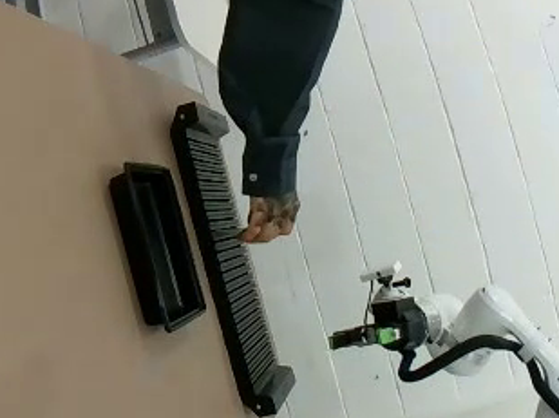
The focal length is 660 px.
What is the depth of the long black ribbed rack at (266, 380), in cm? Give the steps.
Physical span ≈ 47.6 cm
Edges: (192, 103), (272, 413)
Span in pixels = sqrt((272 - 192)^2 + (413 - 103)^2) = 320 px
Depth = focal length * physical span / span in pixels = 660 * 47.6 / 320 = 98.2 cm
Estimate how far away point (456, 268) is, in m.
2.07
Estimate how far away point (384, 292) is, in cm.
109.8
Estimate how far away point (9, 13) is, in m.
0.55
